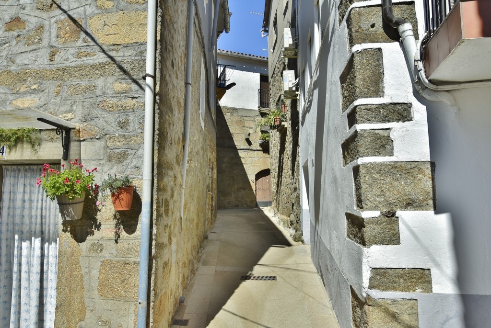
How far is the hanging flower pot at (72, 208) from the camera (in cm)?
226.0
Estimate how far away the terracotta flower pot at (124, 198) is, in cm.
223.8
